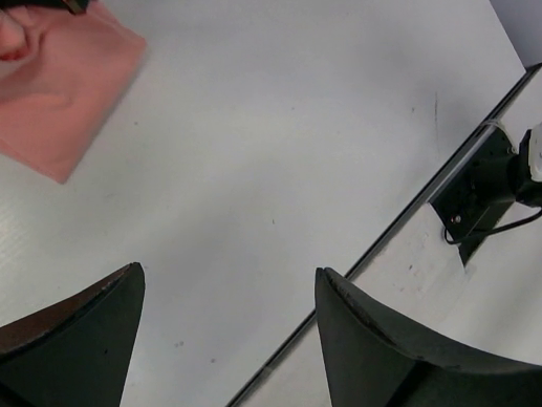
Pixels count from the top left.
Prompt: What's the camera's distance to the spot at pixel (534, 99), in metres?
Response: Roughly 0.71 m.

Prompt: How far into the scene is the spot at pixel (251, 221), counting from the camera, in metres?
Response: Looks like 0.45 m.

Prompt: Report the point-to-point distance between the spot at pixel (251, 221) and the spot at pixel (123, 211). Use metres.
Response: ~0.14 m

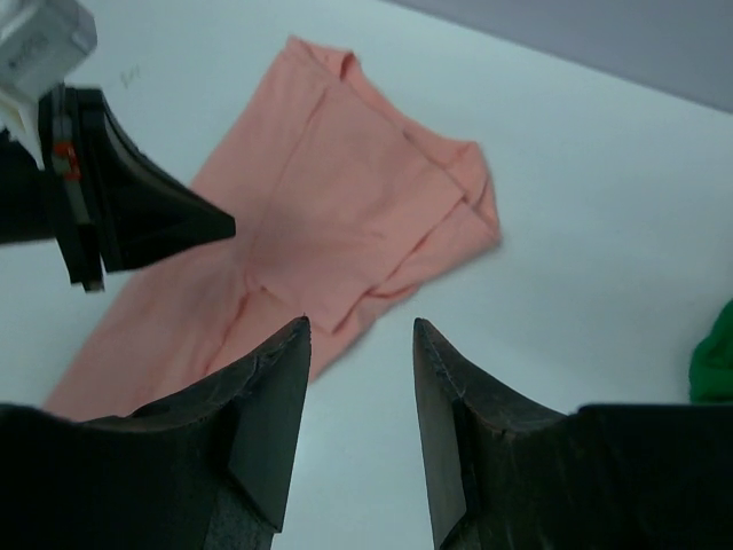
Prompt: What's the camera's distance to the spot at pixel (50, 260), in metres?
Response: Roughly 0.44 m.

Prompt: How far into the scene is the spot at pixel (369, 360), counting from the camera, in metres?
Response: Looks like 0.40 m.

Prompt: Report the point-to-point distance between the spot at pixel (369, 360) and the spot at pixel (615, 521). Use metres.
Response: ~0.37 m

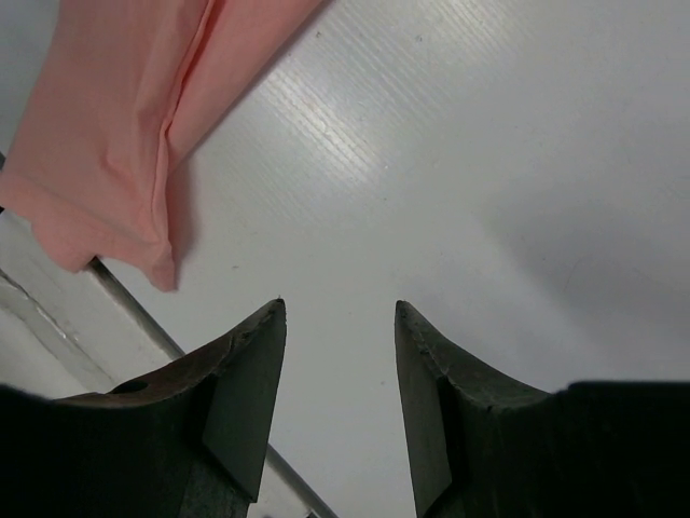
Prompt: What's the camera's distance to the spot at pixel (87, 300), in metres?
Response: Roughly 0.40 m.

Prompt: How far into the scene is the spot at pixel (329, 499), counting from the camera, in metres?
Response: Looks like 0.38 m.

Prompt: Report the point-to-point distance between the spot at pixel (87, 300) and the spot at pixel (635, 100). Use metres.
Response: ~0.46 m

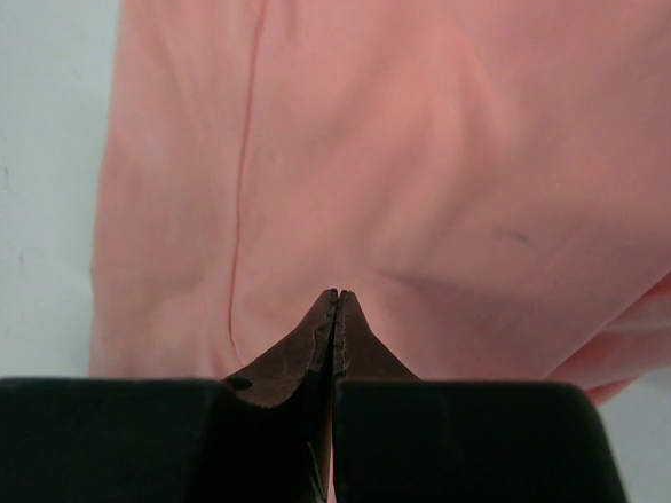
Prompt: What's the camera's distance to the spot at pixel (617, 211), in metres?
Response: Roughly 0.13 m.

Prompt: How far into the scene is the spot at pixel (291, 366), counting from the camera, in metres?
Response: Looks like 0.09 m.

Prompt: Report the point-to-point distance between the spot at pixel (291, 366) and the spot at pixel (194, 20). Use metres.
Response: ~0.15 m

